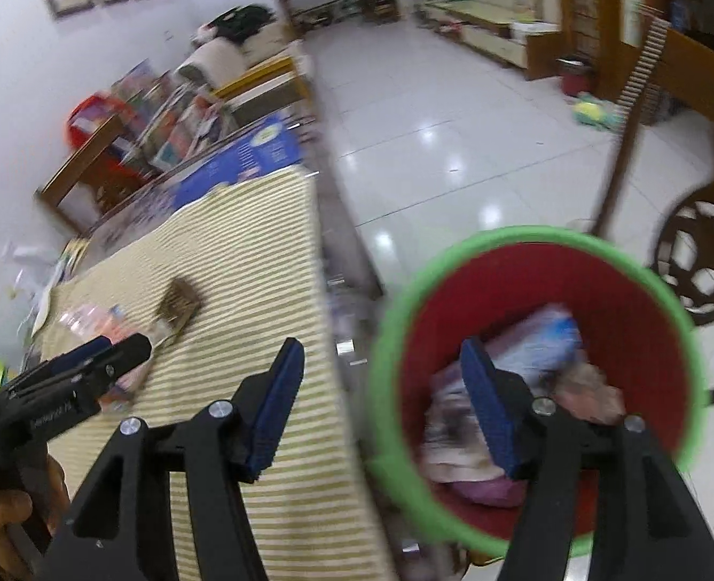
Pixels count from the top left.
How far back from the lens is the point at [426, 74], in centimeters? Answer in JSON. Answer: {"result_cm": 211.6}
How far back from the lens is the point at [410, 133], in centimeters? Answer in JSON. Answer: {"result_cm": 169.6}
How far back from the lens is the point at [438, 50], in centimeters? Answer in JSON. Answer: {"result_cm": 237.8}
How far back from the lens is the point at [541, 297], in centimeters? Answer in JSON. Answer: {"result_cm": 27.2}
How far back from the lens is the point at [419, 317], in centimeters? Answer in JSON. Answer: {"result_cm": 22.6}
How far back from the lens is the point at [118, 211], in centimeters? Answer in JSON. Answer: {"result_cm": 66.7}
